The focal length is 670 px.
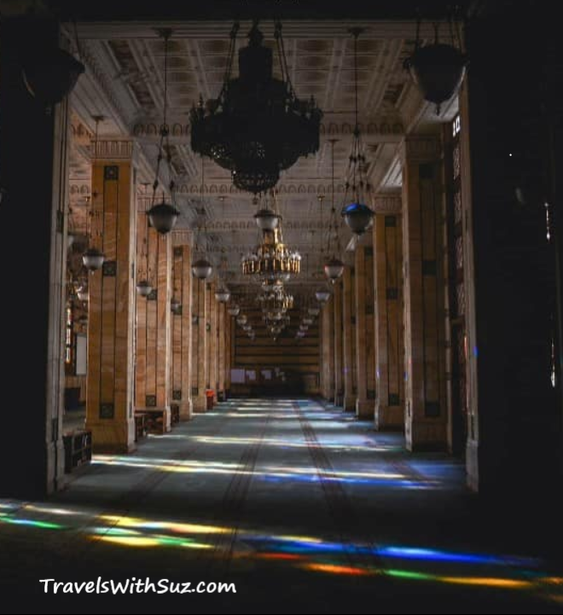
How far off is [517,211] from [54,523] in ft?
19.3

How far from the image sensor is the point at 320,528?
589cm

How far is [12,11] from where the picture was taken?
26.0 ft

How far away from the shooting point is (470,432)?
786 centimetres

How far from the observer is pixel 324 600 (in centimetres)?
398

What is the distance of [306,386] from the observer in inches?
1626

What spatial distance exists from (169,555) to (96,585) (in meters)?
0.79

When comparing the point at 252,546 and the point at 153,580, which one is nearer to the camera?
the point at 153,580

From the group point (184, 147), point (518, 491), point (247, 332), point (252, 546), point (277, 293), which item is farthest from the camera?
point (247, 332)

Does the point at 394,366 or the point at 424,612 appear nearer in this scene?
the point at 424,612

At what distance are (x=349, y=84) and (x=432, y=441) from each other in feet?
20.2

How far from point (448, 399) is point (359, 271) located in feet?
30.0

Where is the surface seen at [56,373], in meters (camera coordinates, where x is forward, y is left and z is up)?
(8.02, 2.69, -0.79)

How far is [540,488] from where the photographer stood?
23.4 ft

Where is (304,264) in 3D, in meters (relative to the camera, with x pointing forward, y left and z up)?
(28.62, -0.96, 1.82)

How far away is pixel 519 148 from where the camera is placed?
7691 millimetres

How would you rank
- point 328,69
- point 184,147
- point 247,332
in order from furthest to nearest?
point 247,332
point 184,147
point 328,69

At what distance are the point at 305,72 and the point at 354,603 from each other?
28.1ft

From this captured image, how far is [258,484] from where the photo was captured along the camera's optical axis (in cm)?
829

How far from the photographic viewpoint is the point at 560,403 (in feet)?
23.5

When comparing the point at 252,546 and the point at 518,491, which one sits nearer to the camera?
the point at 252,546

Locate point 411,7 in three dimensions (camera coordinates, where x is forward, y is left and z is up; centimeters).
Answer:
(799, -155, 358)

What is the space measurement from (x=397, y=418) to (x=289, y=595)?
1191 centimetres
